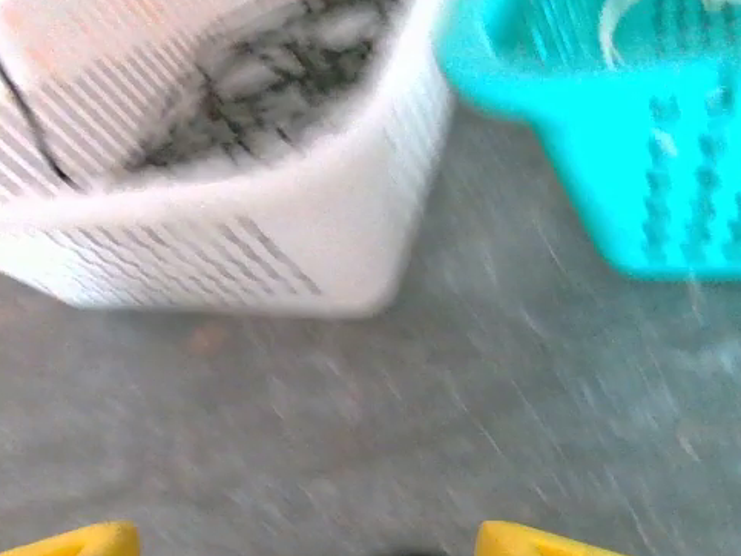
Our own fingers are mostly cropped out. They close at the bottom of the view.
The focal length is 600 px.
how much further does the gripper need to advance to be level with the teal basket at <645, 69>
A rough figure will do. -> Still 2 in.
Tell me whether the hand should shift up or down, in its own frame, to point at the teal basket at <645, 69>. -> Go up.
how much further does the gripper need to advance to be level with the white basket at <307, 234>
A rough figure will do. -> Still 4 in.
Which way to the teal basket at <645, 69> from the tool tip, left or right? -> Right.
